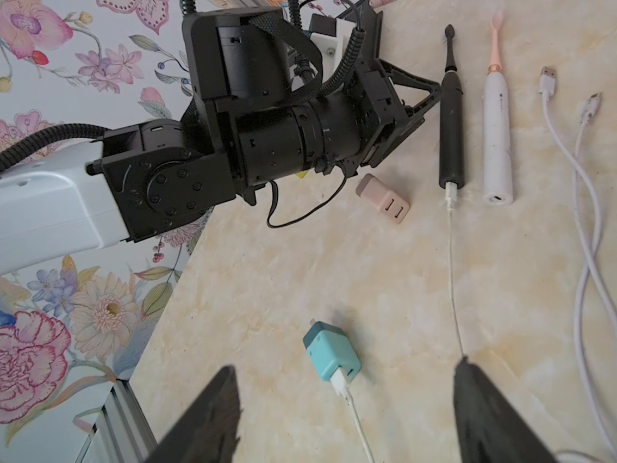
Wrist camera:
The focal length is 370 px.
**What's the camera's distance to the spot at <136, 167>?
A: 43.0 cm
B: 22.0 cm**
B

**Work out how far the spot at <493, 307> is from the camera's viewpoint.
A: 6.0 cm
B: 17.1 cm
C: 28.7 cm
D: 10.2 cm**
C

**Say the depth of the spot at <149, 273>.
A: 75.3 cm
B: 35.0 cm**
A

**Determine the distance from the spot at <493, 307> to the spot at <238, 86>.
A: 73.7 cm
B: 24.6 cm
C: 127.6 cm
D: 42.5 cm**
B

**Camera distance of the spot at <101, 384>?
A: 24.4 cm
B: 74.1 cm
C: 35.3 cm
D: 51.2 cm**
B

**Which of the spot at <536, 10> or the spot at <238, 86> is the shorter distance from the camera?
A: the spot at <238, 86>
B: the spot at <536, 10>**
A

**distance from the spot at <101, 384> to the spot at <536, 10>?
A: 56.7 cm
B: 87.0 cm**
B

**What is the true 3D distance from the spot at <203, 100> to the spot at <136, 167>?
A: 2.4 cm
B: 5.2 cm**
B

